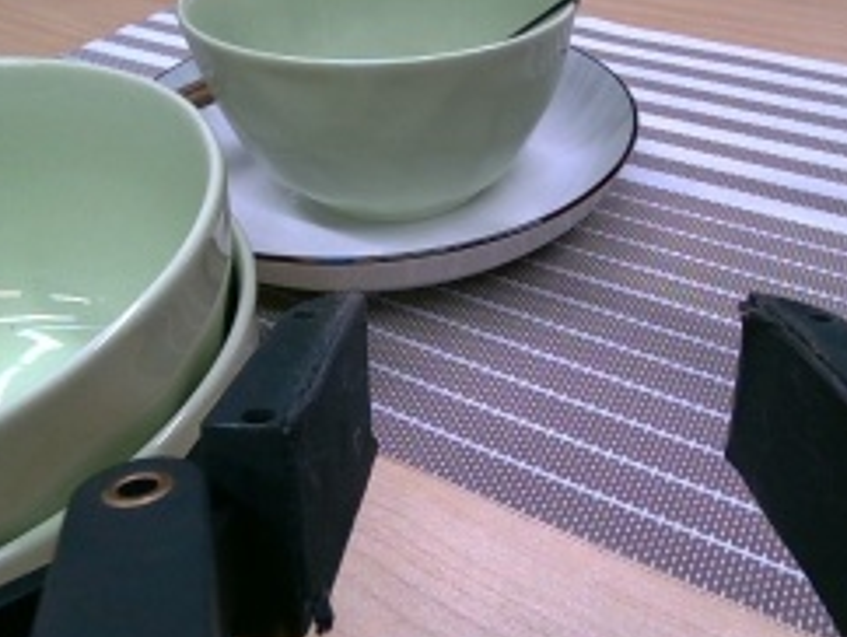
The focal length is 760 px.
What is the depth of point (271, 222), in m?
0.255
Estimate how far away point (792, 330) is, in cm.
9.1
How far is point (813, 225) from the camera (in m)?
0.263
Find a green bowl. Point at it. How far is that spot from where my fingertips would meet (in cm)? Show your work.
Where the fingertips would meet: pixel (551, 370), depth ≈ 11.2 cm
Green bowl: pixel (383, 89), depth ≈ 19.3 cm
Ahead = object depth - fingertip depth = 19.3 - 11.2 = 8.1 cm
Right of the fingertips ≈ -3.6 cm
Down from the fingertips ≈ -6.7 cm
Straight-line distance = √(ahead² + right² + down²) = √(8.1² + (-3.6)² + (-6.7)²) = 11.1 cm
